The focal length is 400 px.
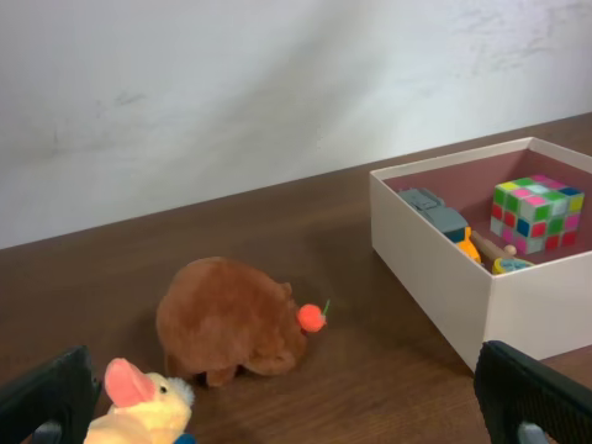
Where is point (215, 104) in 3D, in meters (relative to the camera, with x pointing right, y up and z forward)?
(-0.114, 0.166, 0.563)

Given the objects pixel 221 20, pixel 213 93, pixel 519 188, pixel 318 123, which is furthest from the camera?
pixel 318 123

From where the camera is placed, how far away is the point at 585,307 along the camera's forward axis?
275mm

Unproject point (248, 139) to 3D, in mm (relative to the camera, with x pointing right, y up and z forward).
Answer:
(-71, 122, 598)

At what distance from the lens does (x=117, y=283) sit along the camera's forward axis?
45.2 cm

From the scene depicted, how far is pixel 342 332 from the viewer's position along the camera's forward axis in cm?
34.5

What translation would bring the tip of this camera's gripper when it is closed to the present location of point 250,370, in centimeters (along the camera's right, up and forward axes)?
(-3.4, -8.5, 22.3)

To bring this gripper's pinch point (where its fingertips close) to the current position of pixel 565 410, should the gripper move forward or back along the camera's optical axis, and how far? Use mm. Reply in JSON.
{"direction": "back", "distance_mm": 29}

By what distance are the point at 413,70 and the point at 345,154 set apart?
16.6 cm

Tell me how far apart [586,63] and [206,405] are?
0.831 metres

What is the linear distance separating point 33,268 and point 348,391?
43.5cm

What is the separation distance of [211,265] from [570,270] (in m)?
0.239

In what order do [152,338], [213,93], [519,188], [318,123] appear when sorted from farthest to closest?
1. [318,123]
2. [213,93]
3. [519,188]
4. [152,338]

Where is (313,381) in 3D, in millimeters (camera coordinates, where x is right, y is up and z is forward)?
(13, -121, 303)

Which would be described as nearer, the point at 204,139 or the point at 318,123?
the point at 204,139

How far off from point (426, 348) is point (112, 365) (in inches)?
9.04

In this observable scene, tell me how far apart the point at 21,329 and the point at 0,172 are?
241mm

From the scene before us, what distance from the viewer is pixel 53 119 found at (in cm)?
51.2

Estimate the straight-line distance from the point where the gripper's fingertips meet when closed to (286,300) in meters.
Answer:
0.209

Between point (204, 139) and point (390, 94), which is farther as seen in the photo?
point (390, 94)

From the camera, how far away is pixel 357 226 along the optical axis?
1.634ft

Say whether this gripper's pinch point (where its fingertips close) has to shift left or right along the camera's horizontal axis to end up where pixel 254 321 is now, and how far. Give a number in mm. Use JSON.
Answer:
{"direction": "left", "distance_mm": 27}

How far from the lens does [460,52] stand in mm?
637

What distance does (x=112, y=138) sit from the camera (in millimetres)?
543

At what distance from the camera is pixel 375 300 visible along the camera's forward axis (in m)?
0.377

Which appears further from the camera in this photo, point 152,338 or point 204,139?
point 204,139

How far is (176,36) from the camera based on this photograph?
513 mm
